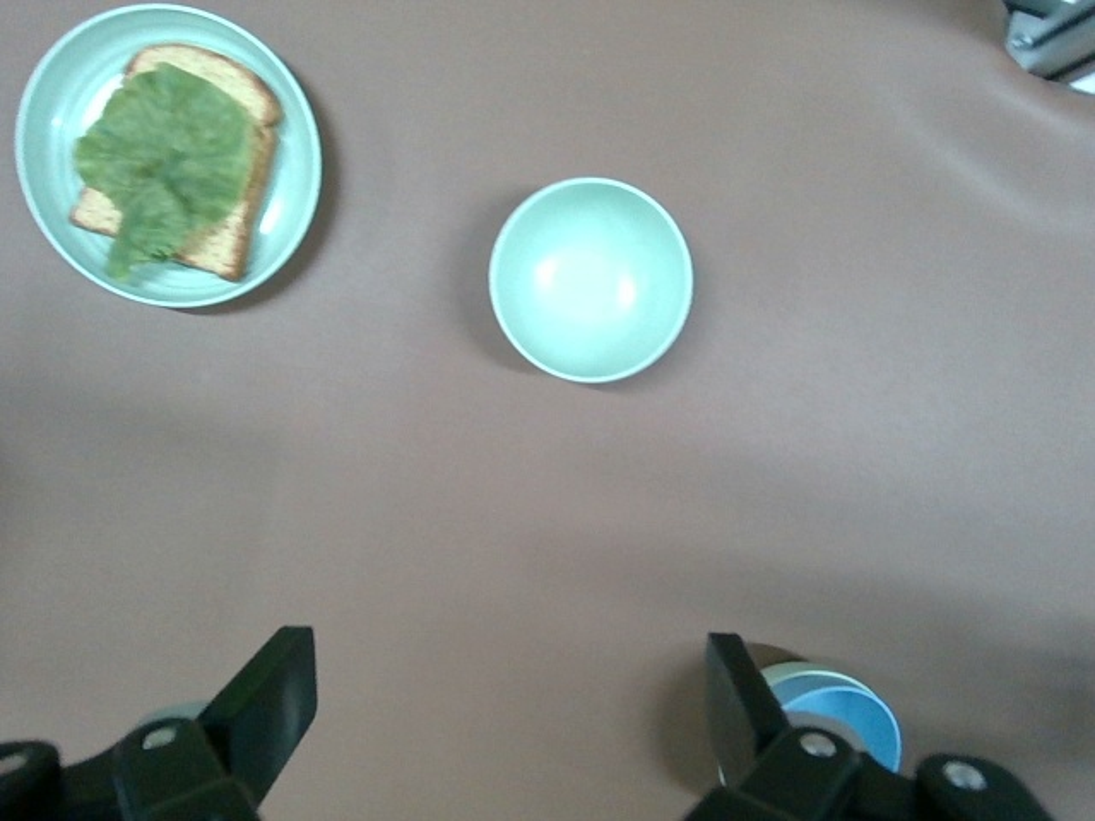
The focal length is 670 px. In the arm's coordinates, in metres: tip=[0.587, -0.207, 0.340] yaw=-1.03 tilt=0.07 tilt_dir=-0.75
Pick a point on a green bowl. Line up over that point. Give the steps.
Green bowl: pixel (591, 264)
Where the gripper would land: (510, 469)
Offset right in the image ≈ 0.063 m
Offset up in the image ≈ 0.151 m
Image right, in the arm's axes = (cos(yaw), sin(yaw)) = (cos(-1.03), sin(-1.03)) = (0.515, -0.857)
Image up, in the arm's axes = (-sin(yaw), cos(yaw)) = (0.857, 0.515)
Move = offset right × image right + offset up × image up = 0.063 × (0.515, -0.857) + 0.151 × (0.857, 0.515) = (0.162, 0.024) m
Goal = tip + move = (0.587, -0.207) + (0.162, 0.024) = (0.749, -0.183) m
Length of the move = √(0.162² + 0.024²) = 0.164 m
Lined up to begin with (within 0.02 m)? 0.164 ≥ 0.02, so no
